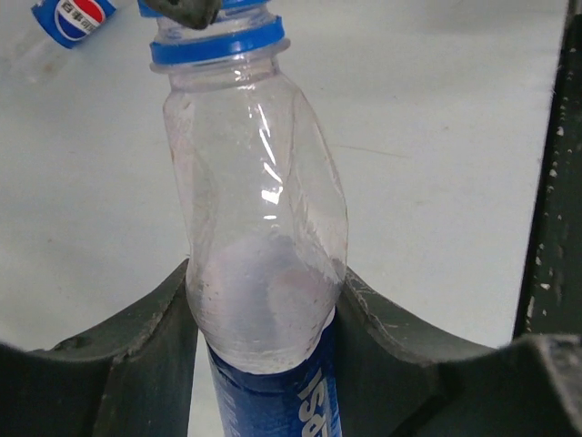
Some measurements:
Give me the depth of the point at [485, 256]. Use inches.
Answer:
Roughly 11.7 inches
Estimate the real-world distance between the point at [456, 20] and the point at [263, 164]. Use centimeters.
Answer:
Roughly 33.8 centimeters
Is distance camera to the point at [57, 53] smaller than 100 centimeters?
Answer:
Yes
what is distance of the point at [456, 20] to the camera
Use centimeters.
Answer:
Roughly 34.4 centimeters
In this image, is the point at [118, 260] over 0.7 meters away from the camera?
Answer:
No
